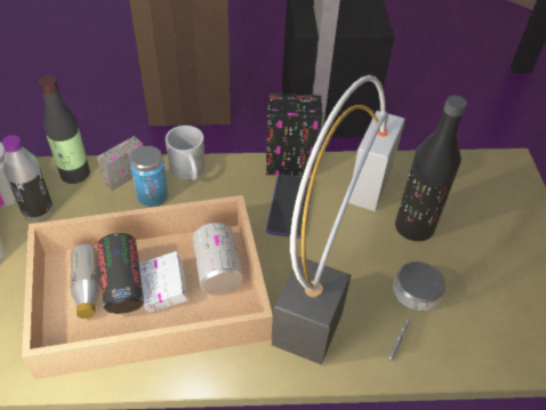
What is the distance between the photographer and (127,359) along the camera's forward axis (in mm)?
963

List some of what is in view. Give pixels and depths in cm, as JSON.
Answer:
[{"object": "bottle", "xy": [85, 279], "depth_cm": 101.9}, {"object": "box", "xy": [162, 282], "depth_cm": 103.2}]

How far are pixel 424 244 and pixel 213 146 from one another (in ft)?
5.422

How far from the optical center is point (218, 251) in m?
1.035

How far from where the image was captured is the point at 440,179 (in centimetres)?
103.8

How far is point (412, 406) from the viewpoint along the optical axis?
1.936m

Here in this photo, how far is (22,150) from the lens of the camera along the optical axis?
3.475 feet

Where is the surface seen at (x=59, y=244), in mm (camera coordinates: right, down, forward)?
(-386, 72, 1103)

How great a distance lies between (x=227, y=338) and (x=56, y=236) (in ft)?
1.202

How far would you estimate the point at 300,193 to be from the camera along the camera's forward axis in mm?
823

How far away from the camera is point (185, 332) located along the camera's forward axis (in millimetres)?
940

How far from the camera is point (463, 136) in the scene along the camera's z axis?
2782 millimetres

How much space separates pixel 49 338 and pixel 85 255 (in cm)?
15.0

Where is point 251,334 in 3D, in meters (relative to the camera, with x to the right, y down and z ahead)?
(-0.034, 0.208, 0.985)
